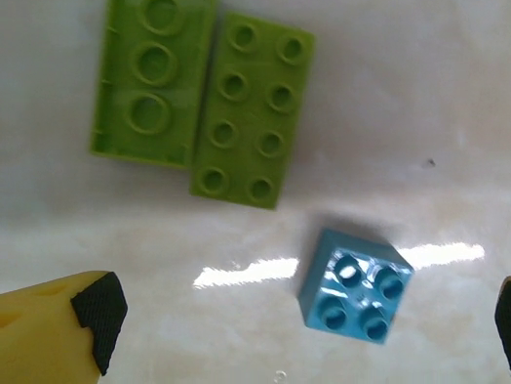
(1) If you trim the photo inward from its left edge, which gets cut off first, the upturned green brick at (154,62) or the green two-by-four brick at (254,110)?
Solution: the upturned green brick
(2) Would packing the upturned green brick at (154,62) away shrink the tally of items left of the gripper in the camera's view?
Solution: yes
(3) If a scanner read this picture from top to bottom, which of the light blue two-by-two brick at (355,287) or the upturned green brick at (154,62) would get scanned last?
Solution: the light blue two-by-two brick
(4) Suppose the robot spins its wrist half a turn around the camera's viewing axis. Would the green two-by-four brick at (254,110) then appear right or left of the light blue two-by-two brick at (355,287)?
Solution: right
